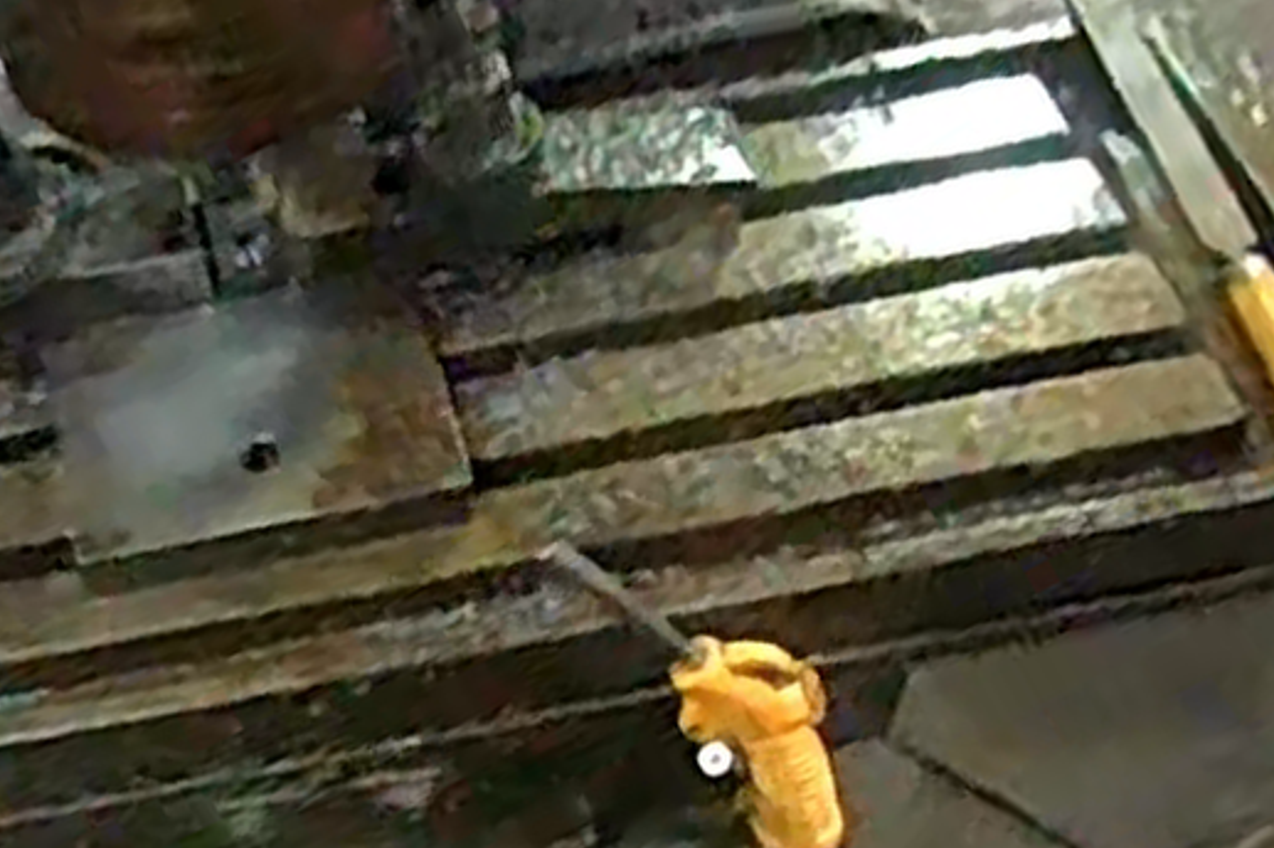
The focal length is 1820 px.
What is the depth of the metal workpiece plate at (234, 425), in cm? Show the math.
Opposite edges: (59, 459), (448, 383)
Real size: about 13.1 cm
Size in the image = sqrt((448 - 59)^2 + (459 - 383)^2) = 396 px
Depth = focal length * real size / size in the image = 1820 * 13.1 / 396 = 60.2 cm
